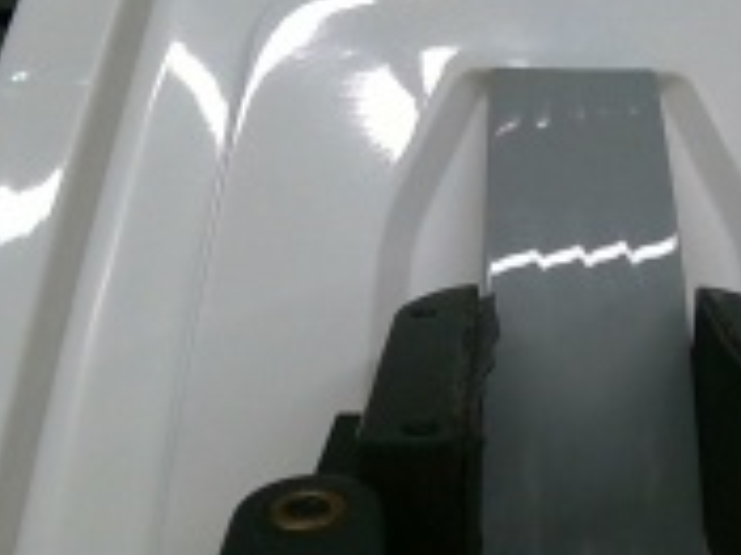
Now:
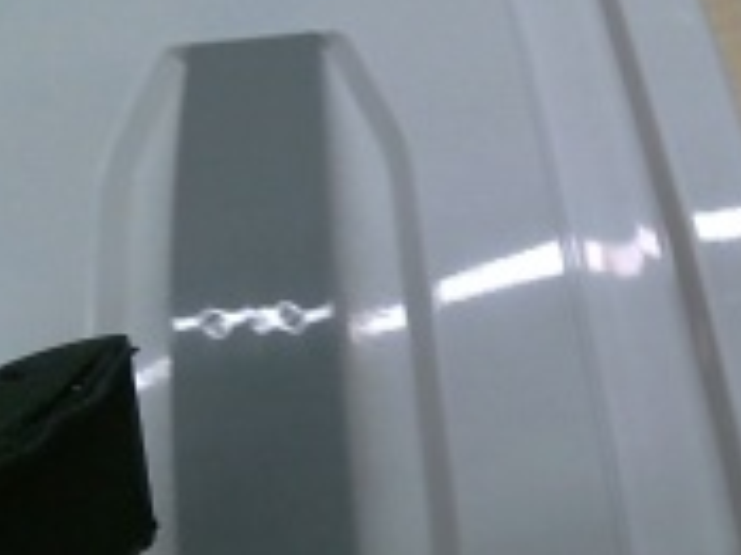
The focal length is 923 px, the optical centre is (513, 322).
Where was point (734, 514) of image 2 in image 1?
out of view
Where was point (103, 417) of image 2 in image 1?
on the gripper
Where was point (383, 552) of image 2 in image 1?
out of view
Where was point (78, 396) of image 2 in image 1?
on the gripper
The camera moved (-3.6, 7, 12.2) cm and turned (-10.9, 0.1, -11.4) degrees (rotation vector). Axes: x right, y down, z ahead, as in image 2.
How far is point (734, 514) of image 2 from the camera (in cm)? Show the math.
In image 1: out of view, so can't triangulate
Depth by eye ≈ 14.9 cm
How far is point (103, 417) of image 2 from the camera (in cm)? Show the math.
In image 1: it moves with the camera, so can't triangulate
Depth by eye ≈ 7.8 cm
